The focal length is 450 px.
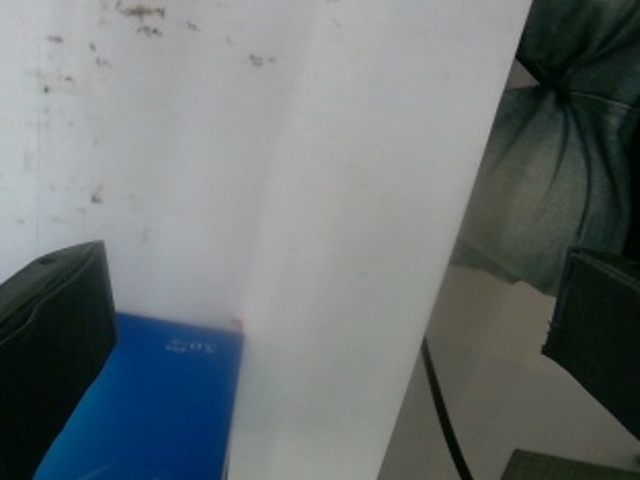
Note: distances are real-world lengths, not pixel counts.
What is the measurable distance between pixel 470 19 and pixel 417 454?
4.052 ft

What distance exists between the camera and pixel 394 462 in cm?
126.2

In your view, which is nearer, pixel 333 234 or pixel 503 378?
pixel 333 234

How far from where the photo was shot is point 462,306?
111.3 centimetres

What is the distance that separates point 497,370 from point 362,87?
3.567 feet

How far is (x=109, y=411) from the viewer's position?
0.773 feet

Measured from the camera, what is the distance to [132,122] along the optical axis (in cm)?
28.5

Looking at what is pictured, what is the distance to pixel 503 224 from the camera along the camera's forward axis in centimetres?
44.2

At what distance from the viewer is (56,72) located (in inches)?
10.68

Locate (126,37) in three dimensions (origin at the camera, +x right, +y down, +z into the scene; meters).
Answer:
(-0.121, -0.126, 0.269)

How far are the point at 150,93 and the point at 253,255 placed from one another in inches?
5.06

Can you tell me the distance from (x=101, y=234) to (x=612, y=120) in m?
0.439

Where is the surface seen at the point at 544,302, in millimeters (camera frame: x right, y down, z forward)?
(550, 154, 1134)

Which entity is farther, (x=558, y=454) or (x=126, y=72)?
(x=558, y=454)

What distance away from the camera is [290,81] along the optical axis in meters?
0.286

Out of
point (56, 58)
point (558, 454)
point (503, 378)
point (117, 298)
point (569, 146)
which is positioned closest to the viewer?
point (56, 58)

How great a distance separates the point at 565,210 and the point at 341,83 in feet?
0.877

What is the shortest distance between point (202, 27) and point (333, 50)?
0.083m

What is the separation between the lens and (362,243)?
0.325 metres

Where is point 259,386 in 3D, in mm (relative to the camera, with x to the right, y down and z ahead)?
(-49, 119, 356)

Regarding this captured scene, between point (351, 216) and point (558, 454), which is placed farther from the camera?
point (558, 454)

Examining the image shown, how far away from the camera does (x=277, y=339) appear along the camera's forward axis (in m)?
0.344

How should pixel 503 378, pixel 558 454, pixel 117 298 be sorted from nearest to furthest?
pixel 117 298 < pixel 503 378 < pixel 558 454
